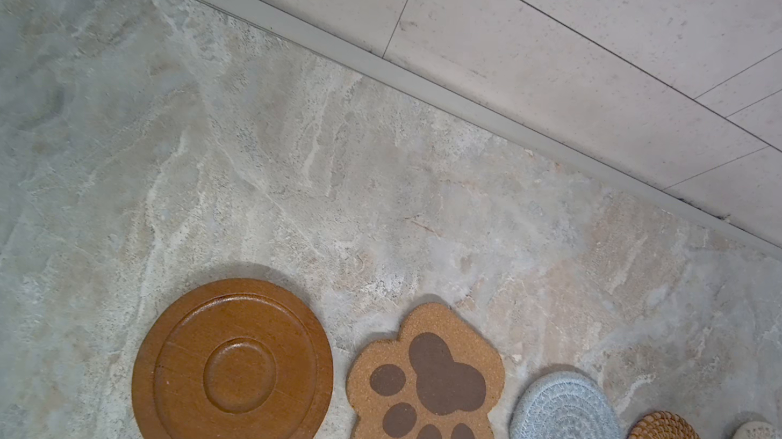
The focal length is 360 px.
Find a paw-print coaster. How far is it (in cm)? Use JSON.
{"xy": [424, 381], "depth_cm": 25.2}
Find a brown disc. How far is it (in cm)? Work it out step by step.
Location: (235, 361)
Edge pixels: (134, 371), (331, 388)
Size in pixels = sqrt((331 - 134)**2 + (388 - 371)**2) = 198 px
True size ~ 10.9 cm
Distance = focal length * true size / size in pixels = 360 * 10.9 / 198 = 19.8 cm
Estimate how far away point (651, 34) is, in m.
0.25
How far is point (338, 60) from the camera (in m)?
0.28
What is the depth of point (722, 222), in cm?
40.9
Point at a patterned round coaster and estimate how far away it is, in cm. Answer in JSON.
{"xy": [564, 429], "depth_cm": 28.2}
